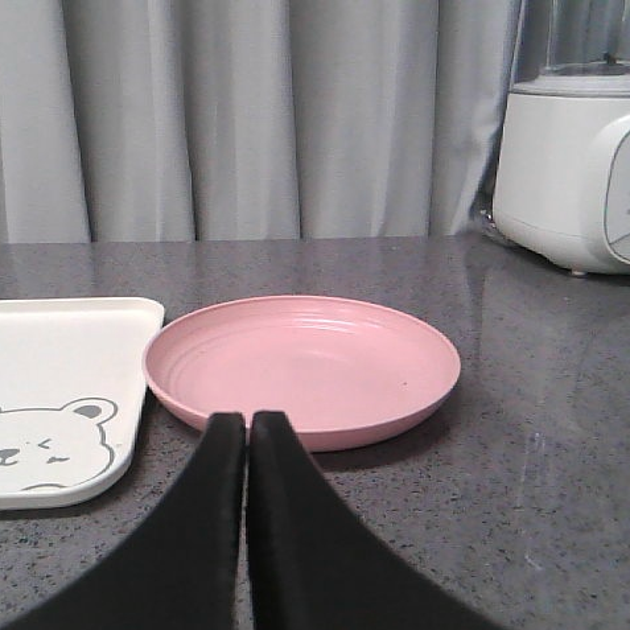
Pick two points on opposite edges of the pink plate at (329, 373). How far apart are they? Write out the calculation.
True size ≈ 18.7 cm
Edges: (145, 373), (458, 373)
Apparent size = 458 - 145 = 313 px
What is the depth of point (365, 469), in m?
0.34
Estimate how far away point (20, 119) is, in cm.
74.7
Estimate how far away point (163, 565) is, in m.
0.07
